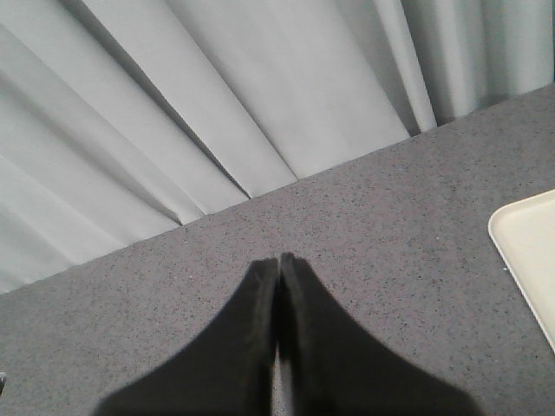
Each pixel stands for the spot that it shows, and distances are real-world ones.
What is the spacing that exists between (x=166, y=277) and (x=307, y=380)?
0.664 metres

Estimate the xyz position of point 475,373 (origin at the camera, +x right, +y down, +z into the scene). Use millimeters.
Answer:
(195, 183, 423)

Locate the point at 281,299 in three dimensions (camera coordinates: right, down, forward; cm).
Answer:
(0.1, 2.9, 11.0)

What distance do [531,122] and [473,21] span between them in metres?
0.159

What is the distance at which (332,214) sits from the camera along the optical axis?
2.069 feet

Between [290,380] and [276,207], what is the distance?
23.66 inches

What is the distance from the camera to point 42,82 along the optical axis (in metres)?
0.568

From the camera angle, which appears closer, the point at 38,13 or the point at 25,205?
the point at 38,13

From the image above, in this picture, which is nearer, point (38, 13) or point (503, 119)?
point (38, 13)

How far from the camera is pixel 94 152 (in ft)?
2.134

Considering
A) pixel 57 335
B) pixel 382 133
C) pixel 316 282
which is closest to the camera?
pixel 316 282

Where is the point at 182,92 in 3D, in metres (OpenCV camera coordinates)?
(-0.124, -0.125, 0.554)

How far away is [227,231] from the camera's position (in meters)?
0.702

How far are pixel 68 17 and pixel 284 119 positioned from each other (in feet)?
0.989

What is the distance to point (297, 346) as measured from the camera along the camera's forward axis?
0.263ft

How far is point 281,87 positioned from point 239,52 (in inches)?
2.96

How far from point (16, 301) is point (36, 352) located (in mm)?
168

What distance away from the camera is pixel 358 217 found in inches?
23.94

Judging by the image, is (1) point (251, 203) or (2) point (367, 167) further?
(1) point (251, 203)

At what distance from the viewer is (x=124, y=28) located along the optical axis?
0.487 m

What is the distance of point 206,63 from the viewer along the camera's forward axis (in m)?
0.544

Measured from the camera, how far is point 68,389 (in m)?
0.631

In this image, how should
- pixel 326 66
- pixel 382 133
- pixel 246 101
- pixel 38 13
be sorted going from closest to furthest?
pixel 38 13 → pixel 326 66 → pixel 246 101 → pixel 382 133
